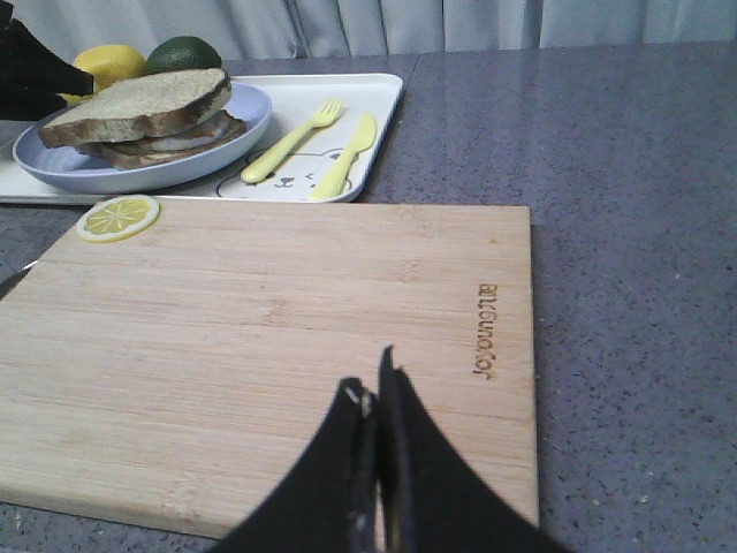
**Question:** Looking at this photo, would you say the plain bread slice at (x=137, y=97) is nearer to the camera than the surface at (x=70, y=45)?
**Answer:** yep

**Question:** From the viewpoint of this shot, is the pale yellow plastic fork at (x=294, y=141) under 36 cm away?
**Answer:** nope

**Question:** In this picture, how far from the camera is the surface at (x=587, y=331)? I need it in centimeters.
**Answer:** 31.1 cm

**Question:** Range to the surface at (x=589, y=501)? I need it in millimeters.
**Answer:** 237 mm

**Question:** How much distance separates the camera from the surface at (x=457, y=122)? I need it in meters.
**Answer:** 0.540 m

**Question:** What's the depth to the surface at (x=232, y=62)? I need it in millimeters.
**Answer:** 754 mm

